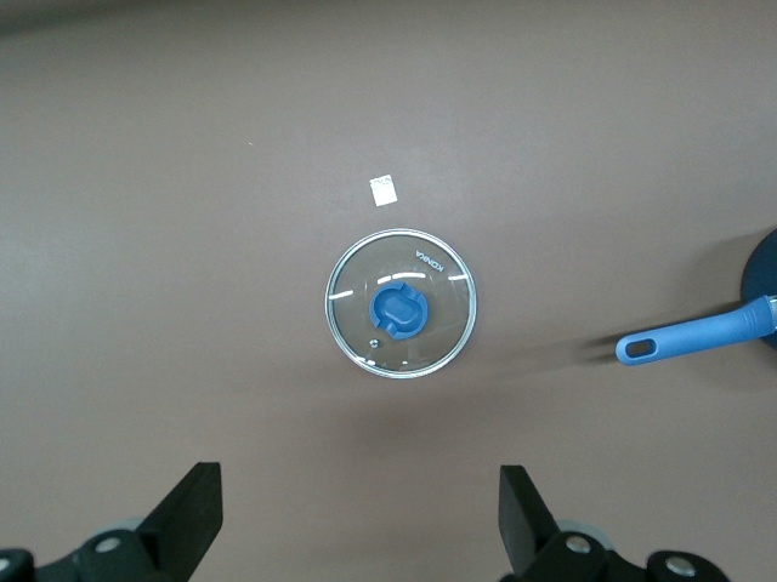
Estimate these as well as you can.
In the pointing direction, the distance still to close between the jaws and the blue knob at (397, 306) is 331mm.
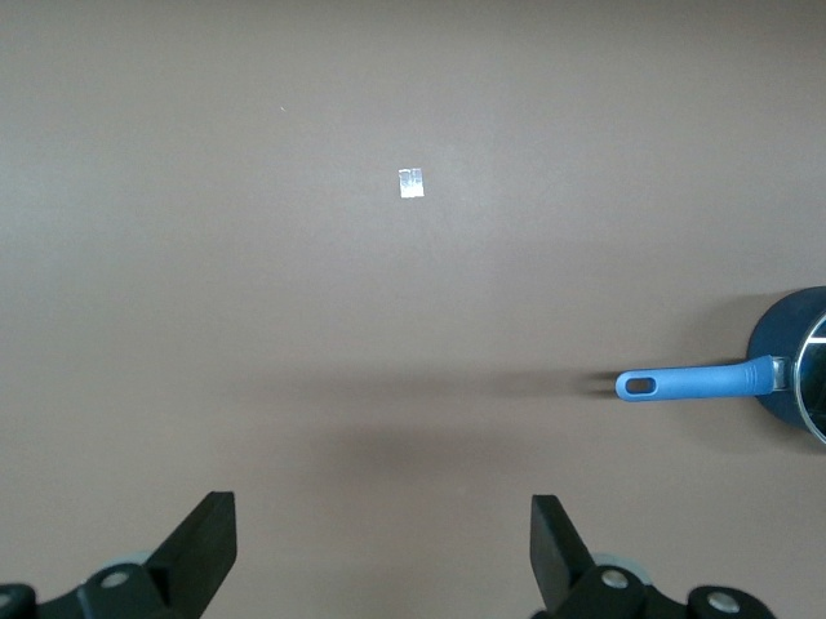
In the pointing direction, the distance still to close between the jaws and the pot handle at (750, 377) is 299mm.
